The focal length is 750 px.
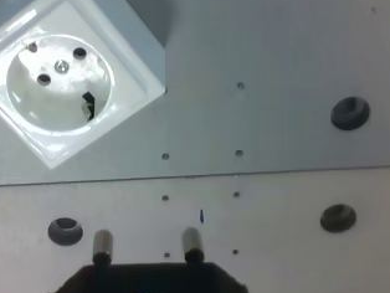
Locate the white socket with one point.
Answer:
[59, 74]

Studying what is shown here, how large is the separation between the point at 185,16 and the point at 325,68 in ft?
0.228

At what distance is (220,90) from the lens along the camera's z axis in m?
0.355

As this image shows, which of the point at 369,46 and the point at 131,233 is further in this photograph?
the point at 131,233

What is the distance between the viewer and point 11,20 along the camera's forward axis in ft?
0.930

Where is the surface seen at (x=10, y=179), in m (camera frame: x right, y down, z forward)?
(-0.089, 0.016, 0.370)

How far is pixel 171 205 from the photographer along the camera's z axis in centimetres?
38.6

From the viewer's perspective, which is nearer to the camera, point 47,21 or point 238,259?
point 47,21

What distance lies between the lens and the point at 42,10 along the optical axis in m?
0.280

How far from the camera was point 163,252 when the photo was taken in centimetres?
40.0

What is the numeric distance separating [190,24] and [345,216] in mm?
133

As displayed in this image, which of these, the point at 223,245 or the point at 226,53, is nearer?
the point at 226,53

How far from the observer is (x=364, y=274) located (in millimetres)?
421

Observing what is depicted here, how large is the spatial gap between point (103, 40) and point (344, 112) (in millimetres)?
134

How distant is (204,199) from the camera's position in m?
0.386

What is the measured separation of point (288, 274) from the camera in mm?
416

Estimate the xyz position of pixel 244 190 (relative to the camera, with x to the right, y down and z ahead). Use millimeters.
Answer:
(24, 22, 385)

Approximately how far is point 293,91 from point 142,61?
9.2 cm
